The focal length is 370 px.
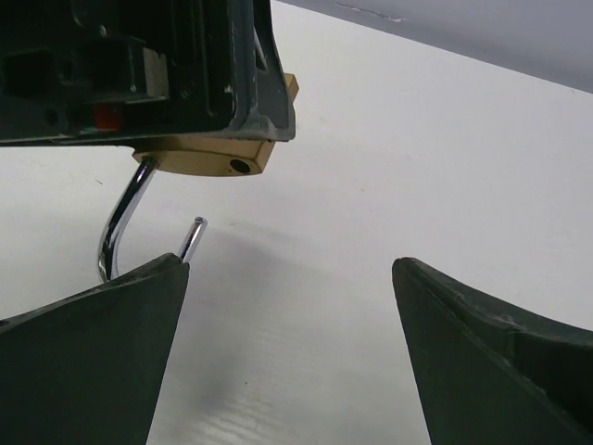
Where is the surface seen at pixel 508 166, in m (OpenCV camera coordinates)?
(0.218, -0.054, 0.368)

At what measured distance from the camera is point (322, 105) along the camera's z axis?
1.255 feet

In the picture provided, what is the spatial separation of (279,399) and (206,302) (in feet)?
0.24

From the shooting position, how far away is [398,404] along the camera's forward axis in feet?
0.69

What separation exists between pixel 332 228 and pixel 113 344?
8.21 inches

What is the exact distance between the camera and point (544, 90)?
0.48 meters

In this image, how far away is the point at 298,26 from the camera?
0.48 m

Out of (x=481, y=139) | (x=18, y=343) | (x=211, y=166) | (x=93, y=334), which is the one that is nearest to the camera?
(x=18, y=343)

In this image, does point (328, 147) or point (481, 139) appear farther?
point (481, 139)

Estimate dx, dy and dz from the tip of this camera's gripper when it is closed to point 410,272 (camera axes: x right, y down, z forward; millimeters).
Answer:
(44, 0, -19)

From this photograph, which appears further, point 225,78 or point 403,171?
point 403,171

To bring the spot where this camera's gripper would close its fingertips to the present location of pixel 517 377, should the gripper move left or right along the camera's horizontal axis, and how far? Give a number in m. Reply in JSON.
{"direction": "right", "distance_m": 0.046}

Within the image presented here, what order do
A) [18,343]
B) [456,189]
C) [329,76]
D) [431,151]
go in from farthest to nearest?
[329,76], [431,151], [456,189], [18,343]

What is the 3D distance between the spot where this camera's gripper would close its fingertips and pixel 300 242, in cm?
12.1

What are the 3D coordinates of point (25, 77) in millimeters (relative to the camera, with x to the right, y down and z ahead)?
(-56, -29, 74)

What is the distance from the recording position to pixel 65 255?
23.5cm

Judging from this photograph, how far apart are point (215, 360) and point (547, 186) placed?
1.150 ft

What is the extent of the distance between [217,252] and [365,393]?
131mm

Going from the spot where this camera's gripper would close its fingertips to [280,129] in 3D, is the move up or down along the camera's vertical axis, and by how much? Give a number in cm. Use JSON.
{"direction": "up", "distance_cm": 5.3}

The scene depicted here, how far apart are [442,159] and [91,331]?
347 millimetres

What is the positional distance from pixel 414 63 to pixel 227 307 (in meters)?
0.41

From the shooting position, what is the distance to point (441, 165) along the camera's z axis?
13.85 inches

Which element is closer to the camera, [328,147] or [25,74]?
[25,74]

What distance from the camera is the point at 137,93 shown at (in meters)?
0.07

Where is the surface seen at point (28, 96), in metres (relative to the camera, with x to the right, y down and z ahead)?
(-0.056, -0.026, 0.076)

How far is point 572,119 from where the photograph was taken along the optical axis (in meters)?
0.45

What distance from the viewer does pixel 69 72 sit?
0.07 metres
